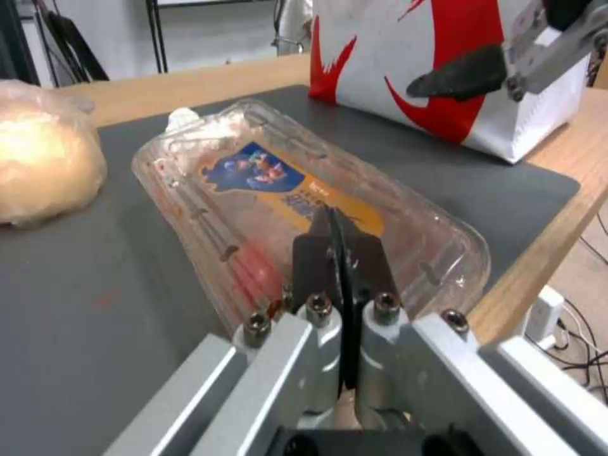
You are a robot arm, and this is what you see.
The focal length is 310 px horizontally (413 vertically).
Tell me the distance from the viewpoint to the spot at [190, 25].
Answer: Close to 261.3 cm.
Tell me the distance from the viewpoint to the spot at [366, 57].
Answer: Close to 34.0 cm.
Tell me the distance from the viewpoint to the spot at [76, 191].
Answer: Close to 21.5 cm.
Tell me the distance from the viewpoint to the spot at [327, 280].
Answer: Close to 10.7 cm.
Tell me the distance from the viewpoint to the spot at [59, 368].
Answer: Close to 13.0 cm.
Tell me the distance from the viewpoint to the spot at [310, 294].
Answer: Close to 10.2 cm.
